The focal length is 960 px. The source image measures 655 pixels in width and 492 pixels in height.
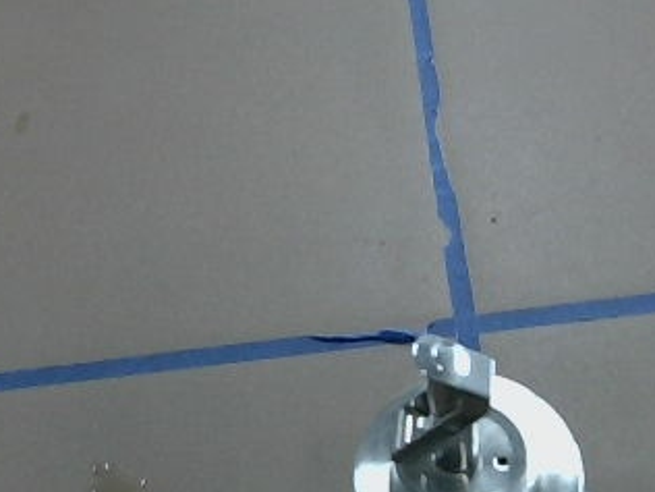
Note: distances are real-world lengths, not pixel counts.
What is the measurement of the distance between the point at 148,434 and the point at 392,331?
116 millimetres

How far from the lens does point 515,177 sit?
0.474 meters

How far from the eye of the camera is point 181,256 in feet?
1.547

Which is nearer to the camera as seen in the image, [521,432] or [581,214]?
[521,432]

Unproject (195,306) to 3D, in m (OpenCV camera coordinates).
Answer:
(-0.062, 0.028, 0.452)

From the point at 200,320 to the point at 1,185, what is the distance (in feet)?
0.488

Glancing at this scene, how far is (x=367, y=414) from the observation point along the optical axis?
40.5 cm

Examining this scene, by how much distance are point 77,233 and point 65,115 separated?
87 millimetres

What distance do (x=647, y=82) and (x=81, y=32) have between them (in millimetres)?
327

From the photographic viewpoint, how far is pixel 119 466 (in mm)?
406

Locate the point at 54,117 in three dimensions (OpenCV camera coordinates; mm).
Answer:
(-151, -71, 545)

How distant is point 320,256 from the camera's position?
46.0cm

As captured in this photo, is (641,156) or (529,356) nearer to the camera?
(529,356)

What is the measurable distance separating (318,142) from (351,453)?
0.180 meters

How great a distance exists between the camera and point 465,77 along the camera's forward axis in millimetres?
522

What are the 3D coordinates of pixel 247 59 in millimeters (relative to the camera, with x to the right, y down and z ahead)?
(-45, -105, 554)

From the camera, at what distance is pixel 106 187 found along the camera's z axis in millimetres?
507

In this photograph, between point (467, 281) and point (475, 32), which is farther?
point (475, 32)

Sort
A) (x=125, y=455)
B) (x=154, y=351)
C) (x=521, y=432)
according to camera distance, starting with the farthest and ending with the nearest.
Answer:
1. (x=154, y=351)
2. (x=125, y=455)
3. (x=521, y=432)

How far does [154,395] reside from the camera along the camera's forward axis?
425 millimetres

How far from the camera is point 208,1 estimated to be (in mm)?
589

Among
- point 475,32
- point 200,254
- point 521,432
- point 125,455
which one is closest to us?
point 521,432

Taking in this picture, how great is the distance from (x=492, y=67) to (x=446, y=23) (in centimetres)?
4.5
